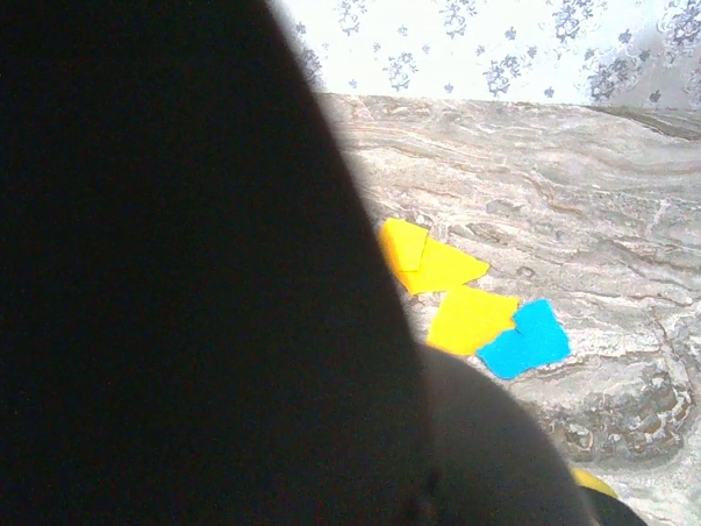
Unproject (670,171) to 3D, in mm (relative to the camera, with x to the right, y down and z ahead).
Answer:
(321, -92, 454)

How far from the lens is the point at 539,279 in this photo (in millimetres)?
374

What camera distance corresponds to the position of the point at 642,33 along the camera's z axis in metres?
0.47

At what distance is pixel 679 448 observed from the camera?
0.28 metres

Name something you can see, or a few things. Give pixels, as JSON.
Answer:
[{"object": "brush", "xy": [185, 276]}]

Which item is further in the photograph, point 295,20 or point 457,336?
point 295,20

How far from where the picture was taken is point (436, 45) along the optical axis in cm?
51.0

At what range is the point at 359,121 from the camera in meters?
0.53

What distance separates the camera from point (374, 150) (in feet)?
1.62

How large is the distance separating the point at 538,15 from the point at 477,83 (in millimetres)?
92

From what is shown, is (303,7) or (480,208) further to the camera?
(303,7)

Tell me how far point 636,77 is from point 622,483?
0.44m

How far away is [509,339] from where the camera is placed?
0.34 m

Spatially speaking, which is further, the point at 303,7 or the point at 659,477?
the point at 303,7

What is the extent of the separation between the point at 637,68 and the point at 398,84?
0.26m

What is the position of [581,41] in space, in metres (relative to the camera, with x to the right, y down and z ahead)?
(0.248, -0.237, 0.484)

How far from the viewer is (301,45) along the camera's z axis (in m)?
0.54

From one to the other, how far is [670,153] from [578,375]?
0.30 metres
